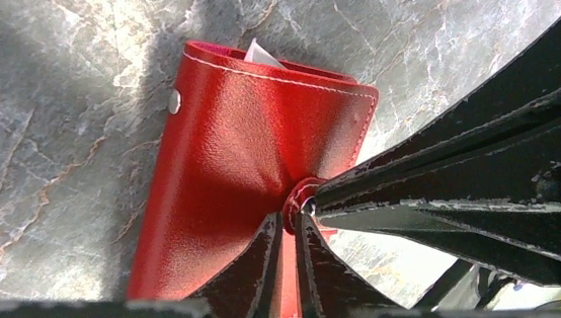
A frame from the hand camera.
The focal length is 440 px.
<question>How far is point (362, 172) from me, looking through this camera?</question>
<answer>13.2 centimeters</answer>
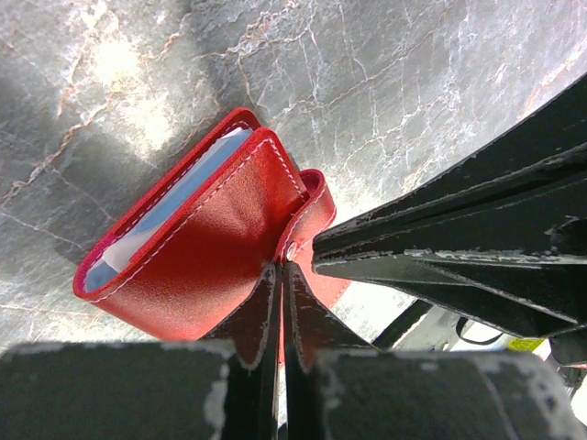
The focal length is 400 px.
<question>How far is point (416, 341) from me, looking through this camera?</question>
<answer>34.2 centimeters</answer>
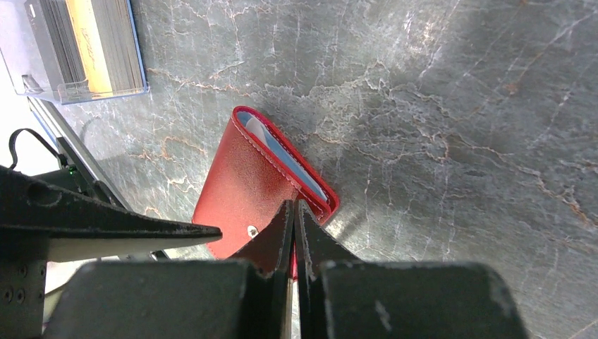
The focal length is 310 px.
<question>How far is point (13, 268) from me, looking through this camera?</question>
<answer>11.8 centimeters</answer>
